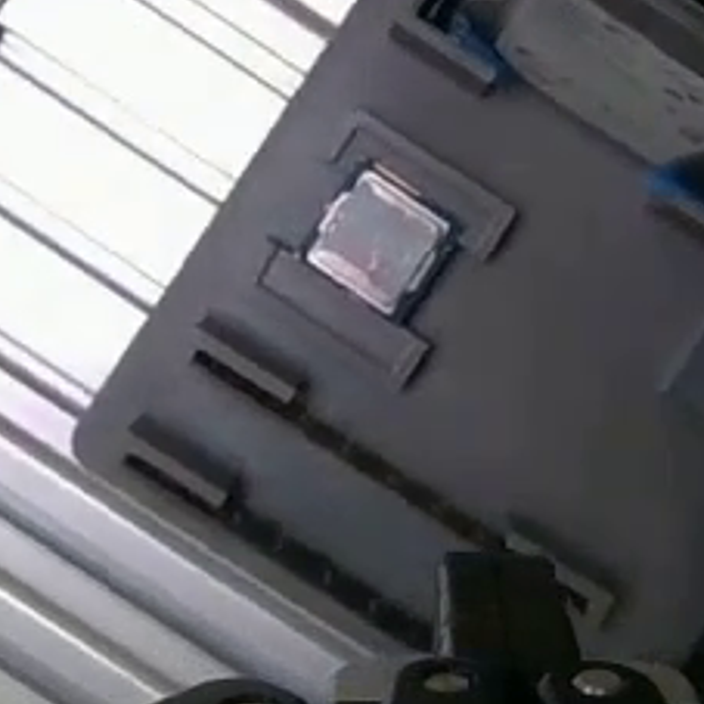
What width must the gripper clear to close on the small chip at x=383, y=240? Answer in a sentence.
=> The true width of the small chip at x=383, y=240 is 1.4 in.
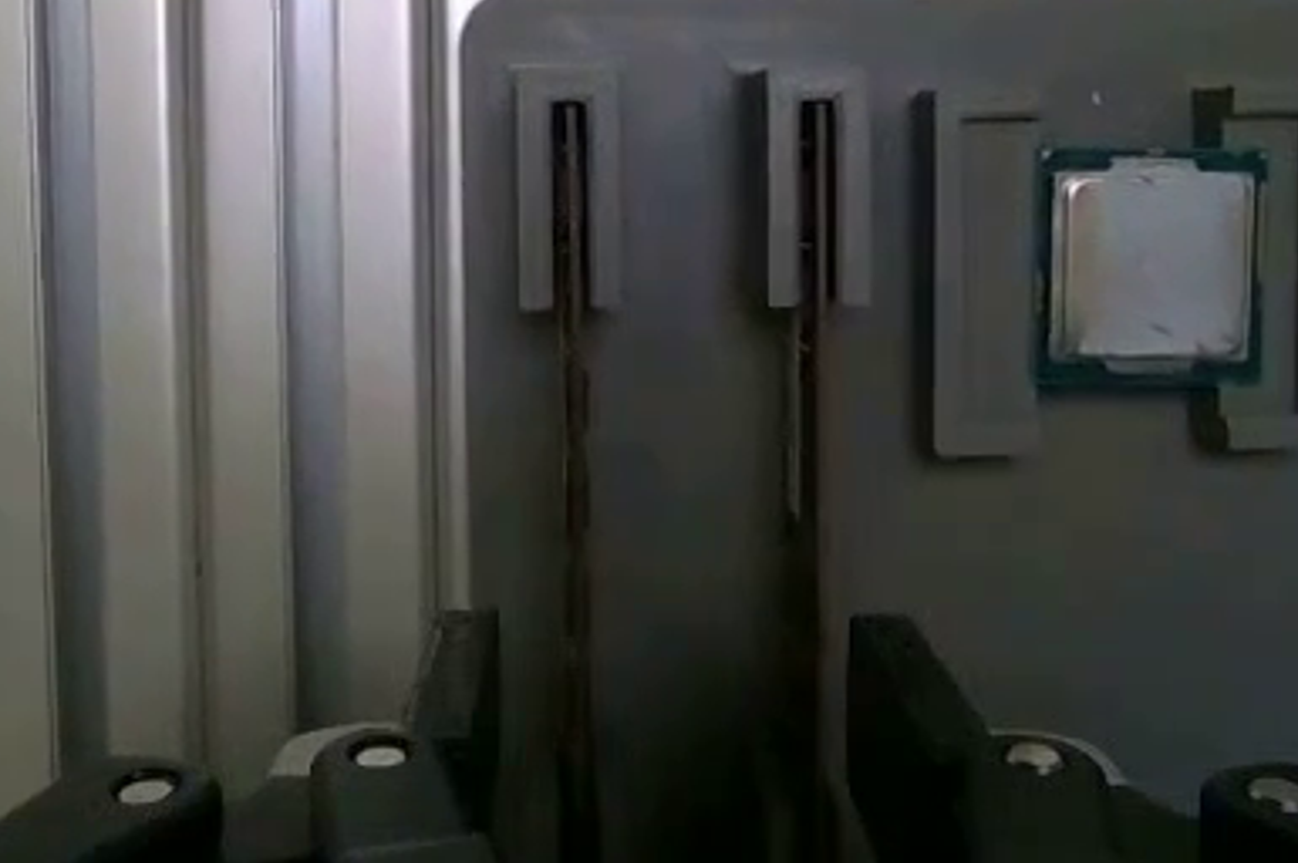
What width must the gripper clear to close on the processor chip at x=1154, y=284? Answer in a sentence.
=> The true width of the processor chip at x=1154, y=284 is 1.3 in.
